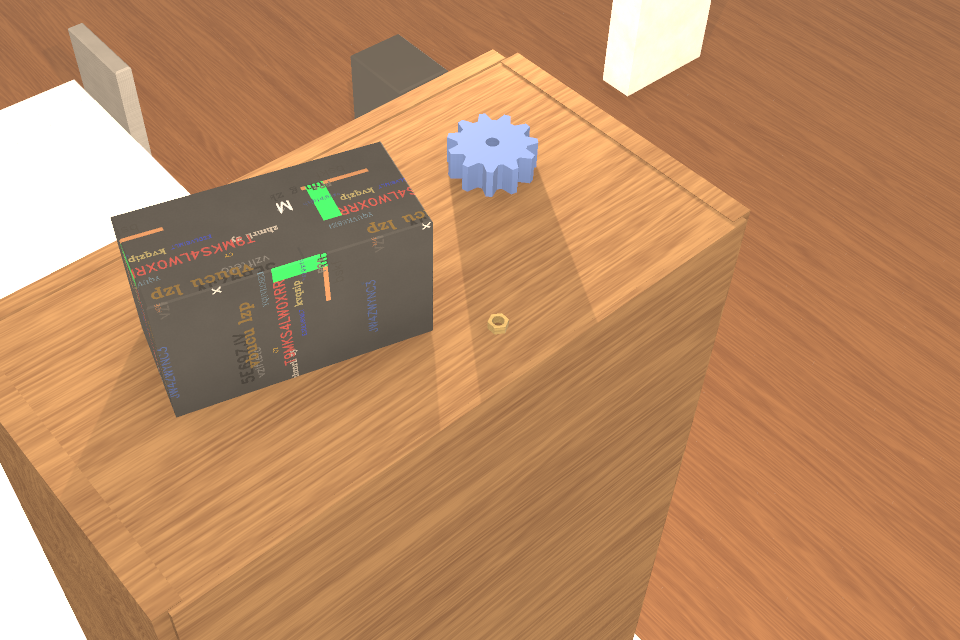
Estimate how far from the lens the surface at (653, 192) is.
Options: 194.8 cm | 114.2 cm | 332.2 cm | 66.9 cm
Answer:
66.9 cm
the box seen at (278, 274) or the surface at (529, 168) nearer to camera
Options: the surface at (529, 168) | the box seen at (278, 274)
Answer:
the box seen at (278, 274)
What depth does the camera see the surface at (554, 339) at?
Options: 59.3 cm | 276.1 cm | 27.5 cm | 127.9 cm
Answer:
59.3 cm
depth of the nut seen at (498, 319)
Options: 37.1 cm | 59.8 cm
Answer:
59.8 cm
Between the gear seen at (491, 154) and the surface at (642, 622), which is at greater depth?
Options: the gear seen at (491, 154) | the surface at (642, 622)
Answer:
the surface at (642, 622)
